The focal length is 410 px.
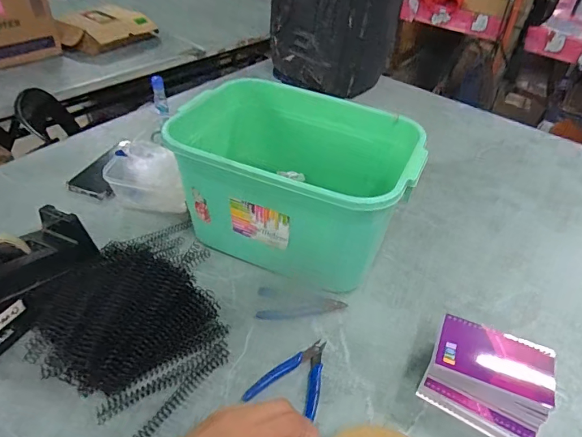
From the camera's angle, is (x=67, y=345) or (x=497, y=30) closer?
(x=67, y=345)

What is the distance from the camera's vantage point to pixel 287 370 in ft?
1.612

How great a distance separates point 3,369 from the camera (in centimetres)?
50.8

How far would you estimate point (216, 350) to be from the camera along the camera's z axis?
514mm

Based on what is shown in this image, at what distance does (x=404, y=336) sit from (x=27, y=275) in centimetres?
49.7

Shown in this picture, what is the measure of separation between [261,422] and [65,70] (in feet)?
5.790

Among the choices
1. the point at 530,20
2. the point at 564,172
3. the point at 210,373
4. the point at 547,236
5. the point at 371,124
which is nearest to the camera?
the point at 210,373

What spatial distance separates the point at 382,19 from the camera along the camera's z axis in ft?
3.462

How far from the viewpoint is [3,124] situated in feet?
4.747

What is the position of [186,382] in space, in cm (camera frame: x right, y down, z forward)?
(-12.6, 19.9, 48.2)

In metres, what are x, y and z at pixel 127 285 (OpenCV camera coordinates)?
(-0.196, 0.083, 0.496)

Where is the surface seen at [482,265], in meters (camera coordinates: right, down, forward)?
(0.320, 0.080, 0.656)

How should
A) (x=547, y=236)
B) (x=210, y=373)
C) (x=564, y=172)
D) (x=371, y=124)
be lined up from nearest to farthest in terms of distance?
(x=210, y=373) < (x=371, y=124) < (x=547, y=236) < (x=564, y=172)

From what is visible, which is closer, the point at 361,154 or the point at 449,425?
the point at 449,425

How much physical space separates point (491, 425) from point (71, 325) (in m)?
0.487

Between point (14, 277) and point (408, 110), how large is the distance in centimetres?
92.4

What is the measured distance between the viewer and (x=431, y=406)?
46.4 centimetres

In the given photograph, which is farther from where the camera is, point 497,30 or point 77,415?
point 497,30

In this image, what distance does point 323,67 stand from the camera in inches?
42.77

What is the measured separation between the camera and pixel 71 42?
171.1 centimetres

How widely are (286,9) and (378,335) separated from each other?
910mm

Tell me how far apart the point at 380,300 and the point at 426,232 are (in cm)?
19.5

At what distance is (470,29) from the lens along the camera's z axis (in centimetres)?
200.3
